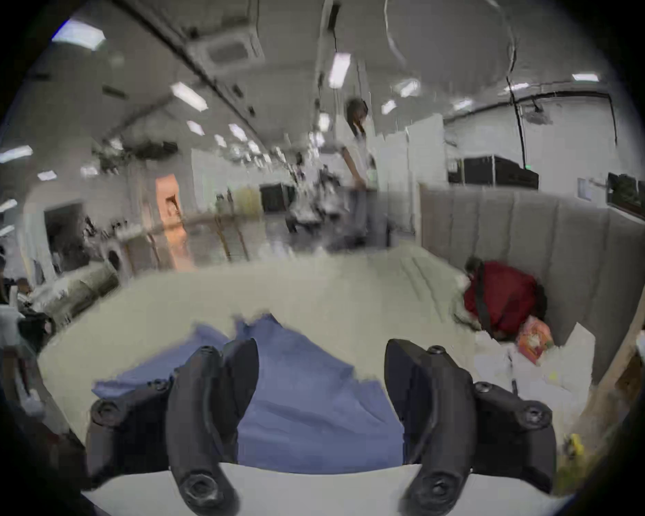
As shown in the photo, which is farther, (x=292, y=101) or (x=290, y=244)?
(x=292, y=101)

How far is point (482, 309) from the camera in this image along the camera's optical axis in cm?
39.2

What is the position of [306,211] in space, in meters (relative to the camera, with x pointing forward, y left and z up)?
(4.284, 0.370, 1.032)

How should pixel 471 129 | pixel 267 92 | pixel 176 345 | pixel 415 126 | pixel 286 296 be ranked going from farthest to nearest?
pixel 267 92 → pixel 471 129 → pixel 415 126 → pixel 286 296 → pixel 176 345

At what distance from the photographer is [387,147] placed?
3480mm

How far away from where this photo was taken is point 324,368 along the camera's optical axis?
1.219ft

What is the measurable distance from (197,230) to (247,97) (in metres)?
5.536

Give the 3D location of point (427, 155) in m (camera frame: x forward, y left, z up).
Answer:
(2.271, -1.496, 1.456)

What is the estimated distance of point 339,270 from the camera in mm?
875

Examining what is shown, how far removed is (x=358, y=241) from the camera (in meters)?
2.488

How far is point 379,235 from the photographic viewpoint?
2.389 metres

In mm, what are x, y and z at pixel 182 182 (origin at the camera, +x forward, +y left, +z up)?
(5646, 5194, 2794)

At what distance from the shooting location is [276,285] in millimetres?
792

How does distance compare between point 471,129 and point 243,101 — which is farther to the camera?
point 243,101

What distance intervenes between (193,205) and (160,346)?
7.302m

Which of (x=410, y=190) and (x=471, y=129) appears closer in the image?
(x=410, y=190)

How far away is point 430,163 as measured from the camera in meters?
2.251

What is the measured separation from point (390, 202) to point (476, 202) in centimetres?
364.5

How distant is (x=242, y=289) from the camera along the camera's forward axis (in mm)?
766

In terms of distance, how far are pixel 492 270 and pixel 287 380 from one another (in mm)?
621

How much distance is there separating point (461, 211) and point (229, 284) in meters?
1.046

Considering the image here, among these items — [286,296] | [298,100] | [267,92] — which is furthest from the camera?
[298,100]

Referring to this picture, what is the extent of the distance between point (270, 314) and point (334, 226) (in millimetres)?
3920
